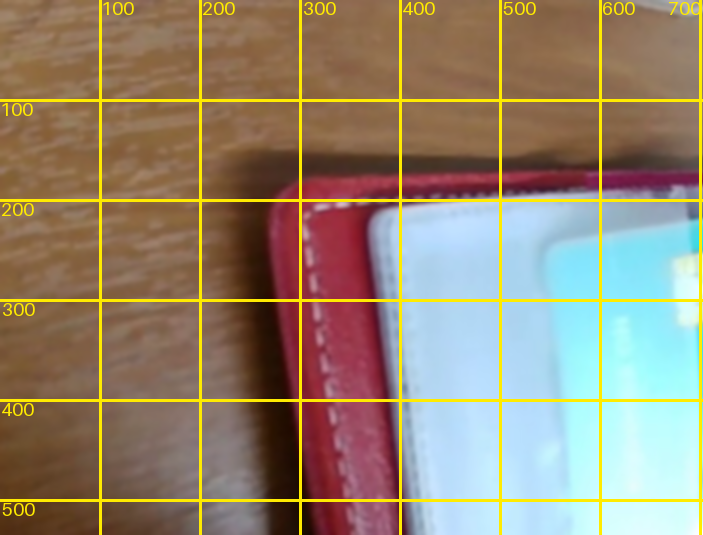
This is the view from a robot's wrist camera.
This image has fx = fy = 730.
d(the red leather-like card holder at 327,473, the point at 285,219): 2.8 centimetres
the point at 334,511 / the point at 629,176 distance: 6.5 centimetres
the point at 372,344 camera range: 8.2 centimetres
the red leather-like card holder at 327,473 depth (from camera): 7.9 centimetres
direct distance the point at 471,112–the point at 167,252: 4.9 centimetres
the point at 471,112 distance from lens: 10.2 centimetres
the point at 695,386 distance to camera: 10.1 centimetres
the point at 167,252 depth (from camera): 7.7 centimetres
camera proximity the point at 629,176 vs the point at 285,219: the point at 285,219
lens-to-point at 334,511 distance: 7.9 centimetres
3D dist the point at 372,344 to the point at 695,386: 5.4 centimetres
